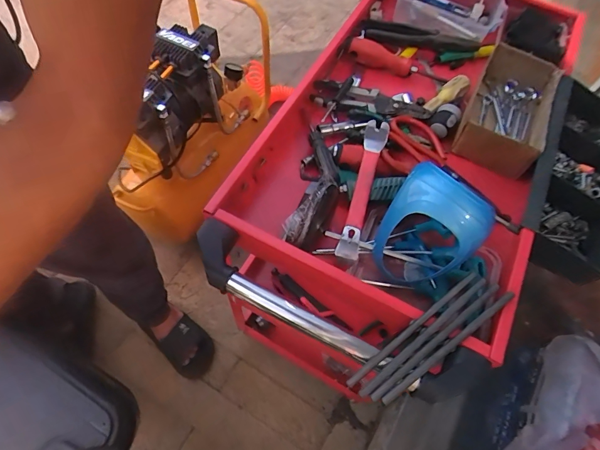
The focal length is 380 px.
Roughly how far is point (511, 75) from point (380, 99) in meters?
0.221

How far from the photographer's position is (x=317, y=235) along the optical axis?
1.504 ft

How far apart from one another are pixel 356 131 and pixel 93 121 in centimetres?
36.9

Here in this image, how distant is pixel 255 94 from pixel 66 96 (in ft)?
3.040

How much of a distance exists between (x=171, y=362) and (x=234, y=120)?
664mm

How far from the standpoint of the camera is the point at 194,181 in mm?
943

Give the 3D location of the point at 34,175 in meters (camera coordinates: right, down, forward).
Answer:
(-0.167, -0.031, 0.237)

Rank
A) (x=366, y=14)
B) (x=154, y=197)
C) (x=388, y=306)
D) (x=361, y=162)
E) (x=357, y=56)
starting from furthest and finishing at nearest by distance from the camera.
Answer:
(x=154, y=197) > (x=366, y=14) > (x=357, y=56) > (x=361, y=162) > (x=388, y=306)

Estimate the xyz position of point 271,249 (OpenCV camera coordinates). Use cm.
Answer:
(-3.2, 2.8, 42.3)

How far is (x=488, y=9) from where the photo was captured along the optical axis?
681 mm

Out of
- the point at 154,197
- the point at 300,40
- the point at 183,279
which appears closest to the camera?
the point at 154,197

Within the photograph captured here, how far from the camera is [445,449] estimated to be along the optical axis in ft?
2.400

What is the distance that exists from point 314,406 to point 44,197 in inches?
35.00

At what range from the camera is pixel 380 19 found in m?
0.686

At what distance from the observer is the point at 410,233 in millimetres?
480

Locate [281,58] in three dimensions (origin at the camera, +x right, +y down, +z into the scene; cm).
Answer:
(-7.6, -68.6, 155.8)

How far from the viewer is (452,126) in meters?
0.549

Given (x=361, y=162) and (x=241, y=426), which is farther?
(x=241, y=426)

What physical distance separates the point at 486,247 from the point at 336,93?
0.299 meters

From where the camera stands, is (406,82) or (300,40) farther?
(300,40)

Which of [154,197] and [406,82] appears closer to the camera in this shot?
[406,82]

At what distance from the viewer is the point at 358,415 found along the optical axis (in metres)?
0.955

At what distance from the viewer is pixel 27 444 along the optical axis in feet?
2.102
